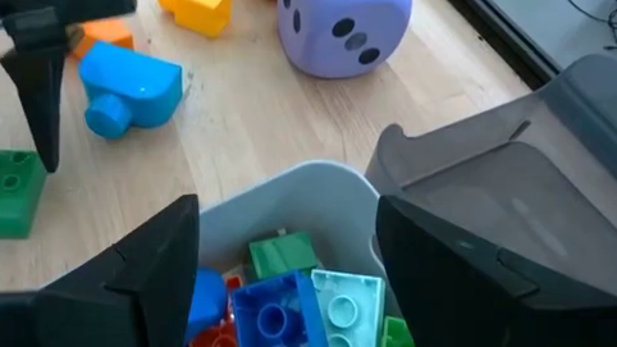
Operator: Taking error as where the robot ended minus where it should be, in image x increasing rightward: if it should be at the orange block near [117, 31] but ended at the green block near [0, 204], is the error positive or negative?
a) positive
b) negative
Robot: b
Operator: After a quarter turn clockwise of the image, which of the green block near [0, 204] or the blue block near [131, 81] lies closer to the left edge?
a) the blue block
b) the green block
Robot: b
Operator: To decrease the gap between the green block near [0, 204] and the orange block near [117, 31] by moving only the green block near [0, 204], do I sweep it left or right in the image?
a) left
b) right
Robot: b
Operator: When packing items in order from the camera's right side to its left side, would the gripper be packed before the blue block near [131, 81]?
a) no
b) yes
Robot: b
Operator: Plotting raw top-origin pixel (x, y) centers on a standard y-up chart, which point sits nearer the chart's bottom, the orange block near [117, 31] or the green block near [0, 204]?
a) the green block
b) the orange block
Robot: b
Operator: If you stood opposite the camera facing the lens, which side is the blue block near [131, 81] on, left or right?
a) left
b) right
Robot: b
